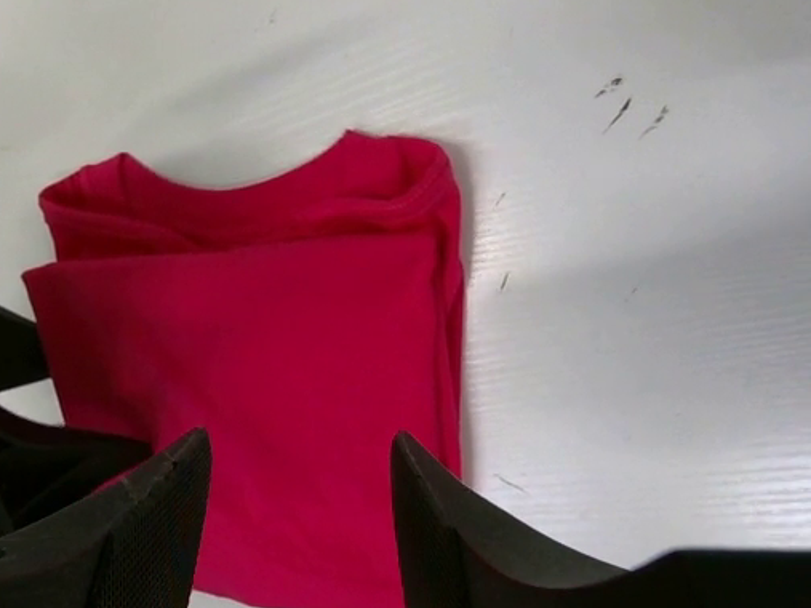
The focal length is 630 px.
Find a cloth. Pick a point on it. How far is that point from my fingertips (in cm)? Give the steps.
Where the fingertips would meet: pixel (298, 445), depth ≈ 14.9 cm
Cloth: pixel (279, 314), depth ≈ 30.7 cm
Forward = object depth - fingertip depth = 30.7 - 14.9 = 15.8 cm
Right of the fingertips ≈ -1.6 cm
Down from the fingertips ≈ -4.4 cm
Straight-line distance = √(forward² + right² + down²) = √(15.8² + (-1.6)² + (-4.4)²) = 16.5 cm
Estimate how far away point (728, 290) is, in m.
0.249
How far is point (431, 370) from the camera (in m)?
0.291
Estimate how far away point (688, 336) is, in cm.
25.8
